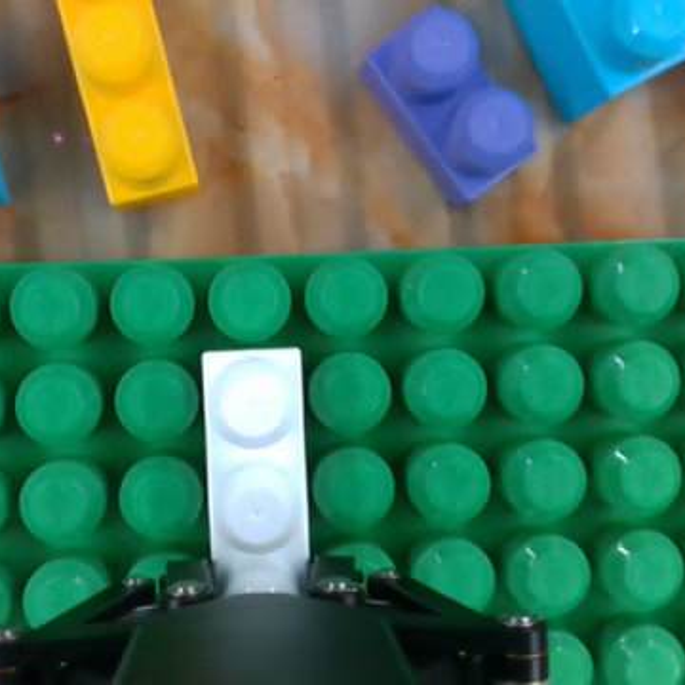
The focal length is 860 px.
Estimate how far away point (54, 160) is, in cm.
31.1
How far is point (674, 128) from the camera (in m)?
0.32
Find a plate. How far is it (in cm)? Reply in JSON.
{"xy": [602, 474], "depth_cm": 22.9}
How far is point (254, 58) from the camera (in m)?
0.31
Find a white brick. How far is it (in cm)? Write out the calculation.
Pixel: (257, 453)
Edges: (205, 473), (304, 469)
Span in pixels = √((304 - 205)² + (473 - 469)²) = 99 px
True span ≈ 2.0 cm
Distance from the camera = focal length × true span / span in pixels = 860 × 2.0 / 99 = 17.4 cm
